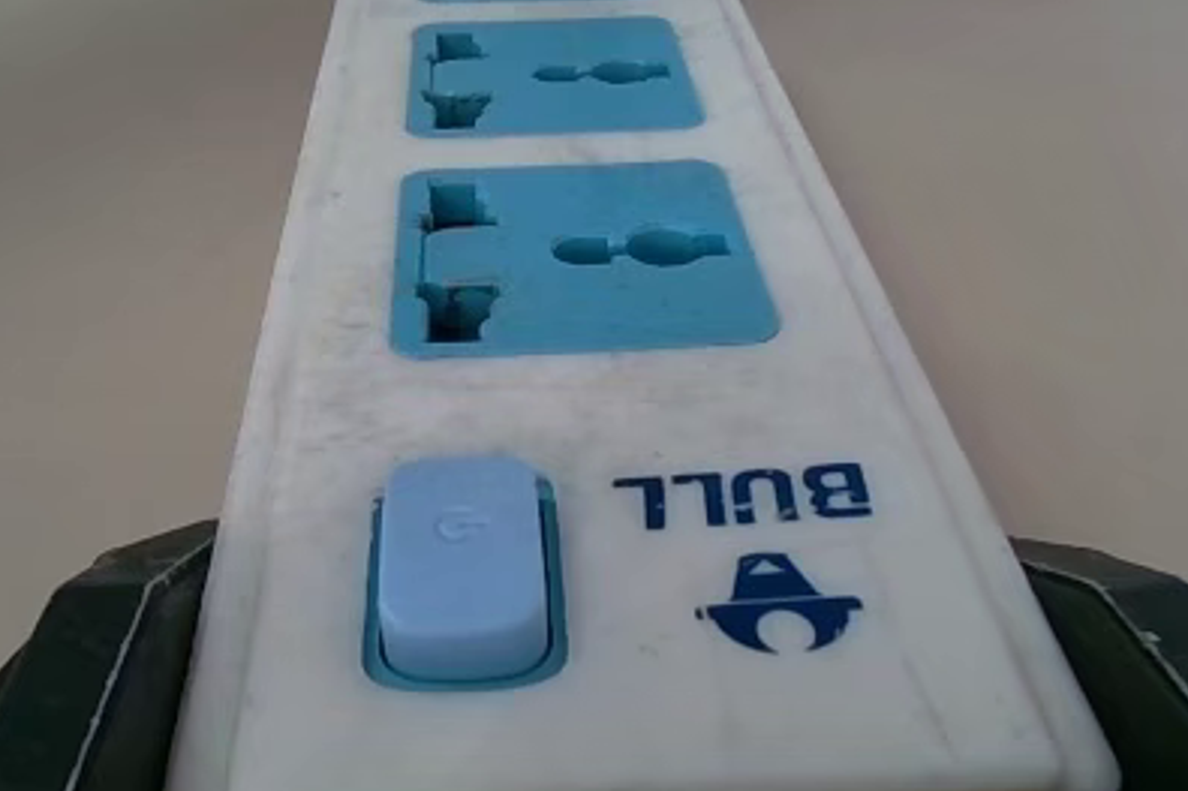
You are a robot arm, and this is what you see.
the switch located at <464, 557>, width
Give it in centimetres.

1.1

distance from camera to the power strip located at <630, 690> (centimetres)?

7.1

From this vantage point, how far off is the switch located at <464, 557> (centimetres)?

7.5

